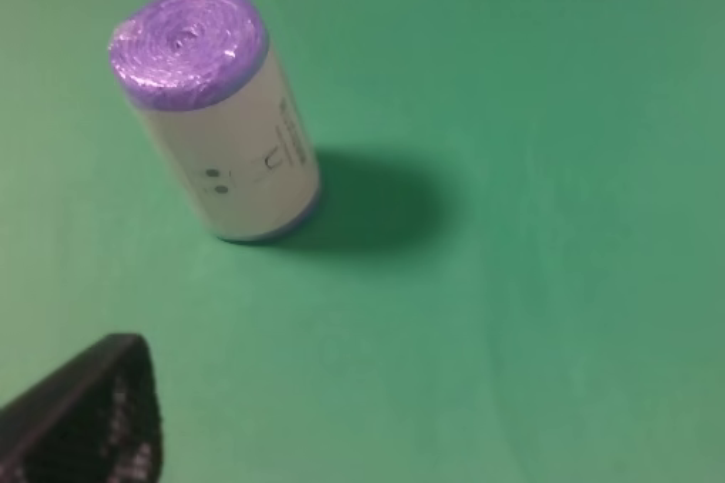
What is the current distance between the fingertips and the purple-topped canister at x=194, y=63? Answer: Approx. 26.2cm.
